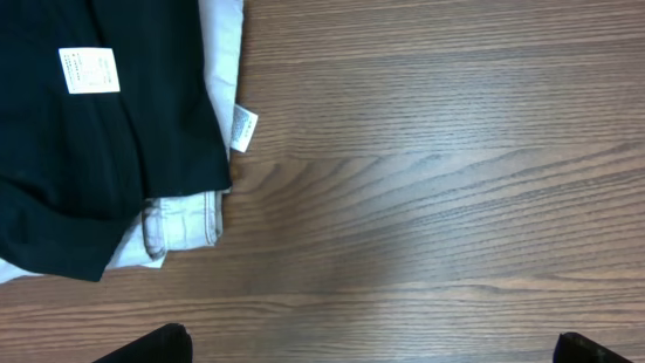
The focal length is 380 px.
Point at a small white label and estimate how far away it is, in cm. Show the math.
Location: (88, 63)
Endpoints: (89, 48), (89, 93)
Size in the image = 93 − 48 = 45 px
Actual size ≈ 2.6 cm
Depth = focal length × actual size ÷ size in the image = 380 × 2.6 ÷ 45 = 22.0 cm
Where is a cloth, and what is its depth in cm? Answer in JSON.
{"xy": [179, 223], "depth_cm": 28.8}
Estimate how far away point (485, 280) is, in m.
0.359
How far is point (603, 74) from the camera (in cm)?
34.8
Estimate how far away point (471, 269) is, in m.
0.358
